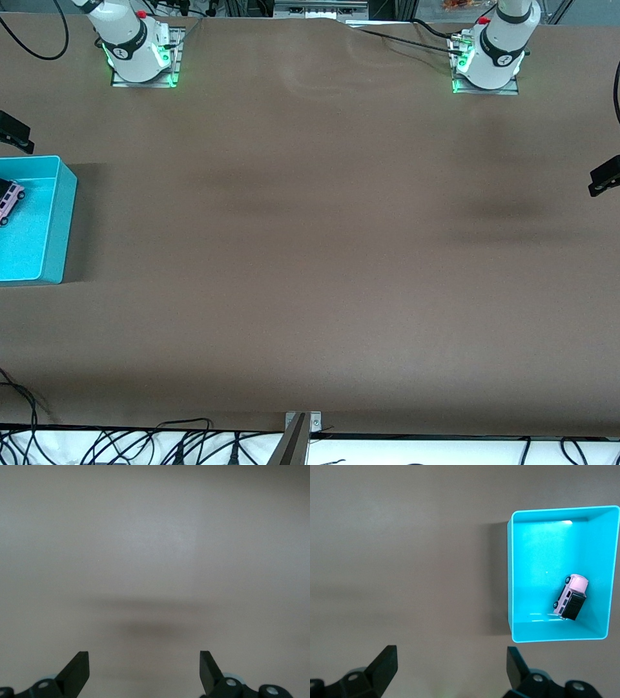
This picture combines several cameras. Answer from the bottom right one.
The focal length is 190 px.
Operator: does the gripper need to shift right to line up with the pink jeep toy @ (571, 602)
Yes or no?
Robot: yes
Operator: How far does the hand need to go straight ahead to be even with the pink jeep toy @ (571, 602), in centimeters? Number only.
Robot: 33.4
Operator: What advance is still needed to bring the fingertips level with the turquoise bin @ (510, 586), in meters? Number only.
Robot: 0.321
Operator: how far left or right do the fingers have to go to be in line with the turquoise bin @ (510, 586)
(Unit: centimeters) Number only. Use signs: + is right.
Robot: +12.9
